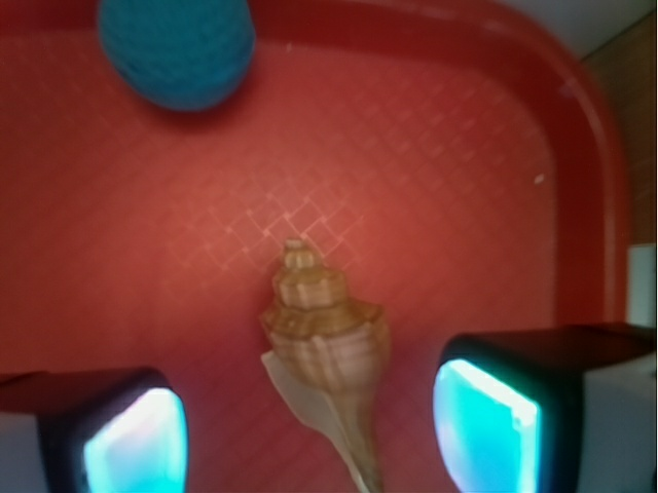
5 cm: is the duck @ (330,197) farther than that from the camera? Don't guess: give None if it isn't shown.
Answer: None
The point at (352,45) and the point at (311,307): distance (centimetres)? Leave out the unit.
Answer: 9.2
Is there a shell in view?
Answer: Yes
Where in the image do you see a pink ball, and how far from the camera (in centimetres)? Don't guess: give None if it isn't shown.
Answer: None
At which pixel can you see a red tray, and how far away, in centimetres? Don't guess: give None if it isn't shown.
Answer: (432,185), 12.0 cm
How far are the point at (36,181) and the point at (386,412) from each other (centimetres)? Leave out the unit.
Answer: 14.3
